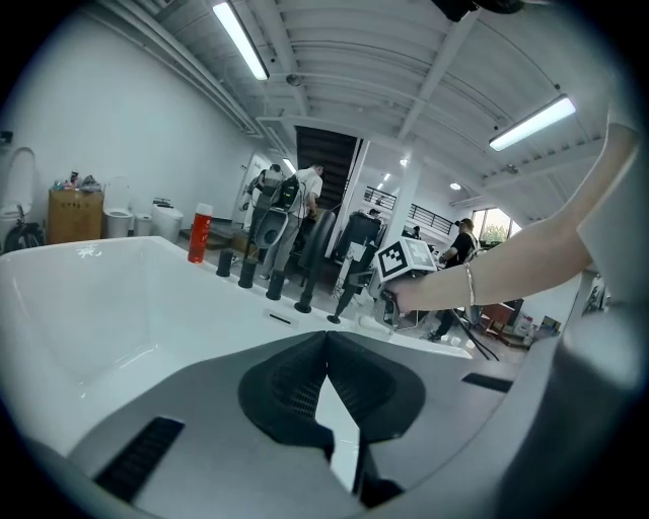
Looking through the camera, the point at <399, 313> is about 0.27 meters away.
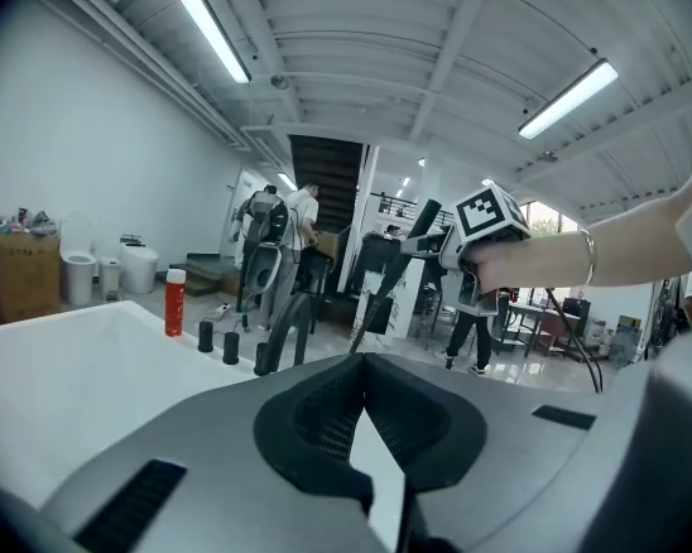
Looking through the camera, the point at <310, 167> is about 3.66 meters away.
